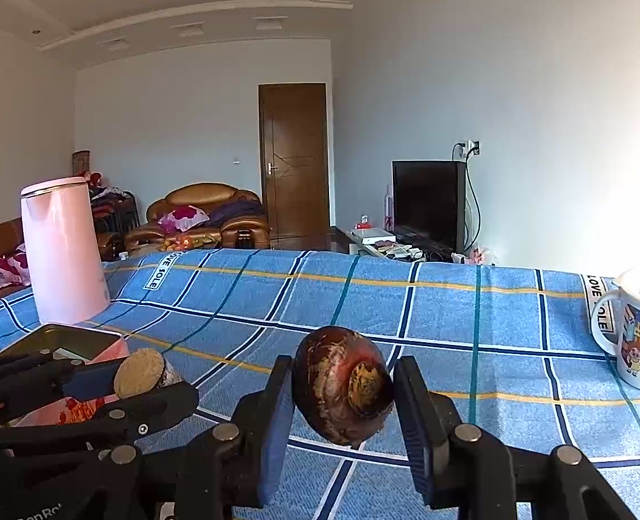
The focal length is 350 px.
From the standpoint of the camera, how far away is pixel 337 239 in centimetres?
429.0

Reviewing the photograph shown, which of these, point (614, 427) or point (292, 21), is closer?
point (614, 427)

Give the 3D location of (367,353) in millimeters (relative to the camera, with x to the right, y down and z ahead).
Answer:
(16, 31, 111)

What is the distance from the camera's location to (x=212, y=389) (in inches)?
10.97

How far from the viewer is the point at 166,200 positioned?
3.705 meters

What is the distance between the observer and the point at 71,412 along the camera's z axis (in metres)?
0.204

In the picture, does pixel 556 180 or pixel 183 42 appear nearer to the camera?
pixel 556 180

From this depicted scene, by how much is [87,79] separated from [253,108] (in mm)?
2453

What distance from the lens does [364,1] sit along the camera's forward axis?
2.678m

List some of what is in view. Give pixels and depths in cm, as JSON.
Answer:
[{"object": "dark reddish fruit", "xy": [341, 387], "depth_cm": 10.2}]

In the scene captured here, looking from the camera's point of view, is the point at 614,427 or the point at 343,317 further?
the point at 343,317

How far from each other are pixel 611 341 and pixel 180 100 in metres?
4.649

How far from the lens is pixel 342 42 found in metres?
3.560

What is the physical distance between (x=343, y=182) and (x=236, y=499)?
417.3 centimetres

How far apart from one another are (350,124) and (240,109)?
1481 millimetres

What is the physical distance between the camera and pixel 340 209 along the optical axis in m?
4.364

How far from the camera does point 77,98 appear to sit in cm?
345.0

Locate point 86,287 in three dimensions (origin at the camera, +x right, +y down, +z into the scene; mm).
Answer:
(-358, 37, 442)
